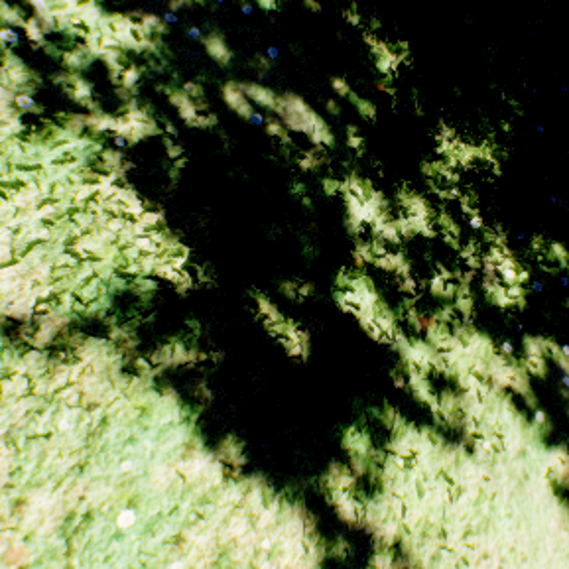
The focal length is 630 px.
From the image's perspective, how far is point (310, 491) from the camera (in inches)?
153

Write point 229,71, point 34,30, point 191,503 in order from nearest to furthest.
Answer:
1. point 191,503
2. point 34,30
3. point 229,71

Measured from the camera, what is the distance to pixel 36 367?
369 cm

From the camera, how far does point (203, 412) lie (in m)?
3.85

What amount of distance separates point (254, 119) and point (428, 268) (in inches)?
64.7

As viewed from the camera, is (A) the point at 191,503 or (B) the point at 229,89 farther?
(B) the point at 229,89

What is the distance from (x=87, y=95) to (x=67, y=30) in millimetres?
498

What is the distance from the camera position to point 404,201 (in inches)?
180

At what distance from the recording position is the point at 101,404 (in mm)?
3722

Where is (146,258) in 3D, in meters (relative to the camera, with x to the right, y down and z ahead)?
(-0.79, -0.17, 3.92)

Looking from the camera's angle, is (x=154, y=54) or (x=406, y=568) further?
(x=154, y=54)

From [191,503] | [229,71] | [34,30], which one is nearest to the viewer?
[191,503]

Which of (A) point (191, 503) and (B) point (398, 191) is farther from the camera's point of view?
(B) point (398, 191)

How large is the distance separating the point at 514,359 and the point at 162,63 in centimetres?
329

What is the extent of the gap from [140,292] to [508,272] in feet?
8.77

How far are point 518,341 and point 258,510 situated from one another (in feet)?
7.11

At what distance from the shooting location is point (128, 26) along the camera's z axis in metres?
4.41

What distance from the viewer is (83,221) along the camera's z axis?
13.0 ft

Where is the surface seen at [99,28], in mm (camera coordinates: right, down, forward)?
(-1206, -1722, 4273)

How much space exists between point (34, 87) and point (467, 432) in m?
3.59

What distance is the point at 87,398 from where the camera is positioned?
3711 millimetres

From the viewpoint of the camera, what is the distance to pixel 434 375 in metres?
4.31

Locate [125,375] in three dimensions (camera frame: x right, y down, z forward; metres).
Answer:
(-0.86, 0.49, 3.79)
